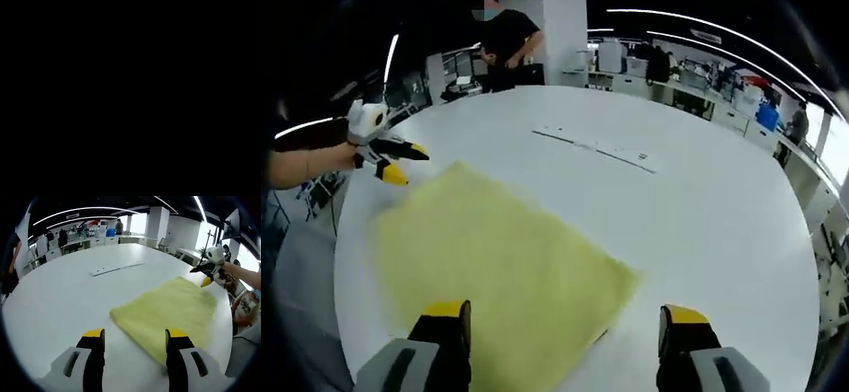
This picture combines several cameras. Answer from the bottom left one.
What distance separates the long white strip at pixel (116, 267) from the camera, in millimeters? 375
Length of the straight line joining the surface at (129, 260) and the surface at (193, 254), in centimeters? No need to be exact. 225
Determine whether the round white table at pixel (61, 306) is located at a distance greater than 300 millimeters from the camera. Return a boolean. false
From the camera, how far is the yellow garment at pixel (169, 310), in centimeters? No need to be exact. 21
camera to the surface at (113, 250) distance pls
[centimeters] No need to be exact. 63
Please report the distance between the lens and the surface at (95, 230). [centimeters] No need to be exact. 174
